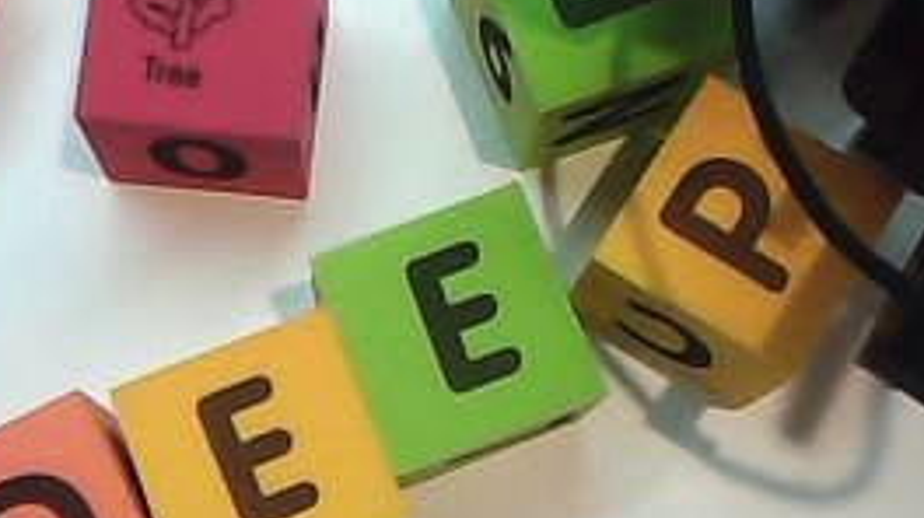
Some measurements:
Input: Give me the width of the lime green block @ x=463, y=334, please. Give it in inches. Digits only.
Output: 1.9
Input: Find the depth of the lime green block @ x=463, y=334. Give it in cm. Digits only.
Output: 33.9
